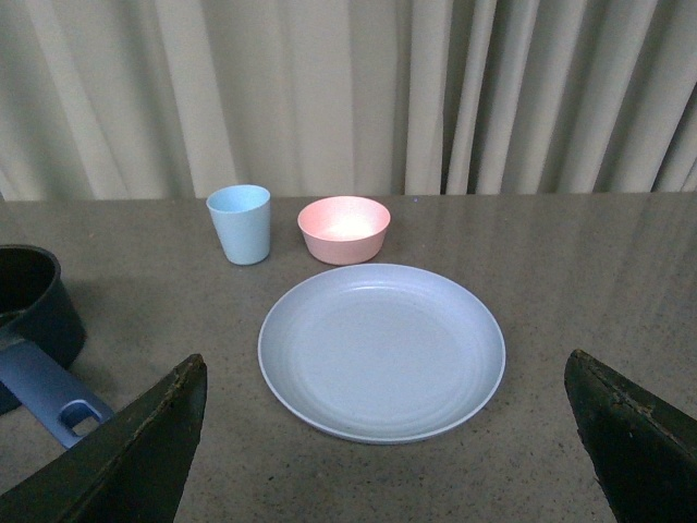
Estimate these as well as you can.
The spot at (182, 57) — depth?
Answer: 58.3cm.
